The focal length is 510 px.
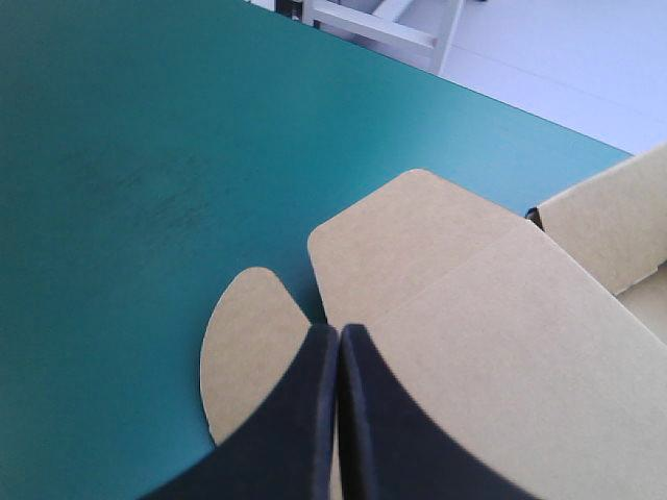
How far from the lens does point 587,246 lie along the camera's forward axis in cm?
41.9

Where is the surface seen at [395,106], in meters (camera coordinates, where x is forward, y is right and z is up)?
(0.636, 0.078, 0.147)

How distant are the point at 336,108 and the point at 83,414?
1.367 ft

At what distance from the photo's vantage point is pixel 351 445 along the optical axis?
0.270ft

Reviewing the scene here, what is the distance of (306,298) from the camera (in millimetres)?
442

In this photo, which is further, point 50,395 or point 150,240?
point 150,240

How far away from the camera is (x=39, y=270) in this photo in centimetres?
43.0

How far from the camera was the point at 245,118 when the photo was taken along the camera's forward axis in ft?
1.938

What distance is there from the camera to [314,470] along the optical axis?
65 millimetres

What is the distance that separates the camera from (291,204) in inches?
20.07

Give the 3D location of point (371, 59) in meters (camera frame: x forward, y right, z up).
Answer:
(0.700, 0.053, 0.225)

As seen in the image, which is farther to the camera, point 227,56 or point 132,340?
point 227,56

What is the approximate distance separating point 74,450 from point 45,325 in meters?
0.104

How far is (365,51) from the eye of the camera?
28.03 inches

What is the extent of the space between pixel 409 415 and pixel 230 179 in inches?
18.25

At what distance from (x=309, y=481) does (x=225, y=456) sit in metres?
0.013

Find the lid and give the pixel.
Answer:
[469, 314]

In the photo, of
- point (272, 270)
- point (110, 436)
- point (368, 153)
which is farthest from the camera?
point (368, 153)
